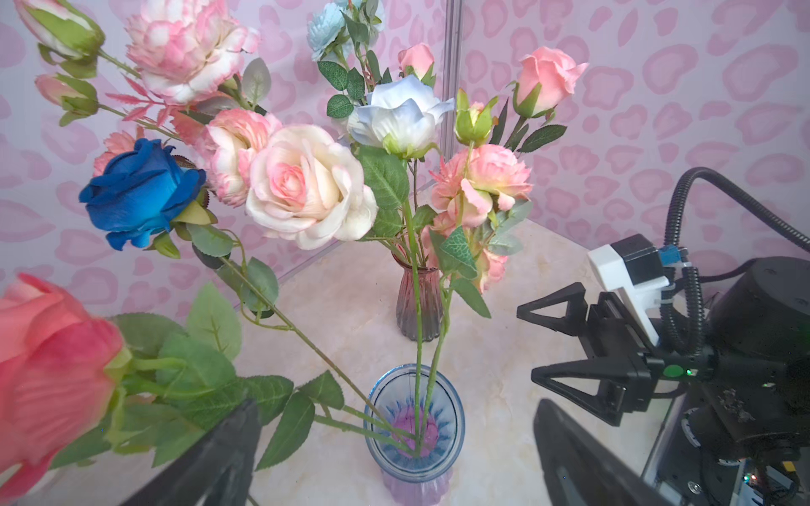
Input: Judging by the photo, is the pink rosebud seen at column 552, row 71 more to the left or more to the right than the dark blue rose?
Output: right
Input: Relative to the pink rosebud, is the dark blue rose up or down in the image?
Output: down
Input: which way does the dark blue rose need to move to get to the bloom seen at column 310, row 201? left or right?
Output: right
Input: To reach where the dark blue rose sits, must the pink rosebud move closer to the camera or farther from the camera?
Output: closer
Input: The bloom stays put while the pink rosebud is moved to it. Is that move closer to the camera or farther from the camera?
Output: closer
